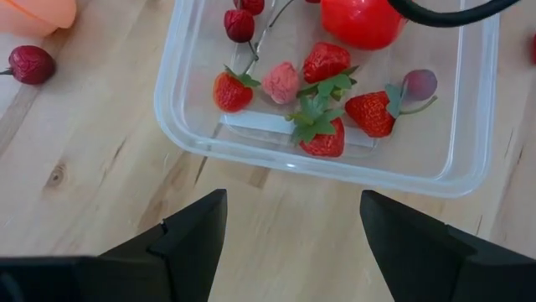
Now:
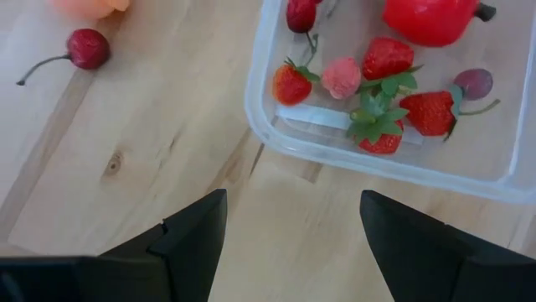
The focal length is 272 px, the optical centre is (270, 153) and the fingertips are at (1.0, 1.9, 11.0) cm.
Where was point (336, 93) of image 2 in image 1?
[276, 98]
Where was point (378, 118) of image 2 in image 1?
[316, 120]
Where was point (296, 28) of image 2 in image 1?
[235, 37]
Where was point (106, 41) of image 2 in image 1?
[51, 57]
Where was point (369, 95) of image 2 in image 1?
[308, 97]
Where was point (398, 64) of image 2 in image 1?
[333, 66]
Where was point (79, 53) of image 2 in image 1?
[20, 68]
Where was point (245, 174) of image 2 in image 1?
[190, 181]
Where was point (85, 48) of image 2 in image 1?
[25, 63]
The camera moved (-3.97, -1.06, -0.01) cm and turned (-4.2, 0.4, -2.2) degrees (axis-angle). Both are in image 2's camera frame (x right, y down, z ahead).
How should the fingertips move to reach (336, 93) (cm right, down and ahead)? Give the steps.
In image 1: (276, 98)
Lens distortion: small
Without the rotation = (276, 98) rotated by (4.2, -0.4, 2.2) degrees = (277, 77)
Parallax in x = 277 − 336 = -59 px
Pixels from centre = 277 − 270 = 7 px
Depth = (focal length × move right − pixels from centre × move ahead) / parallax = (272 × (-3.97) − 7 × (-0.01)) / (-59) = (-1079.84 − (-0.07)) / (-59) = -1079.77 / (-59) = 18.3 cm
Right of the camera = (x − centre x) × depth / focal length = (336 − 270) × 18.3 / 272 = 4.4 cm
Down from the camera = (y − centre y) × depth / focal length = (93 − 153) × 18.3 / 272 = -4.0 cm
From the fingertips = (right, down, depth) − fingertips = (4.4, -4.0, 18.3) − (1.0, 1.9, 11.0) = (3.4, -5.9, 7.3) cm
Between the fingers? no
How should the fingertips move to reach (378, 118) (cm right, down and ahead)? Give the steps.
In image 1: (316, 120)
Lens distortion: small
Without the rotation = (316, 120) rotated by (4.2, -0.4, 2.2) degrees = (316, 101)
Parallax in x = 316 − 378 = -62 px
Pixels from centre = 316 − 270 = 46 px
Depth = (focal length × move right − pixels from centre × move ahead) / parallax = (272 × (-3.97) − 46 × (-0.01)) / (-62) = (-1079.84 − (-0.46)) / (-62) = -1079.38 / (-62) = 17.4 cm
Right of the camera = (x − centre x) × depth / focal length = (378 − 270) × 17.4 / 272 = 6.9 cm
Down from the camera = (y − centre y) × depth / focal length = (118 − 153) × 17.4 / 272 = -2.2 cm
From the fingertips = (right, down, depth) − fingertips = (6.9, -2.2, 17.4) − (1.0, 1.9, 11.0) = (5.9, -4.1, 6.4) cm
Between the fingers? no
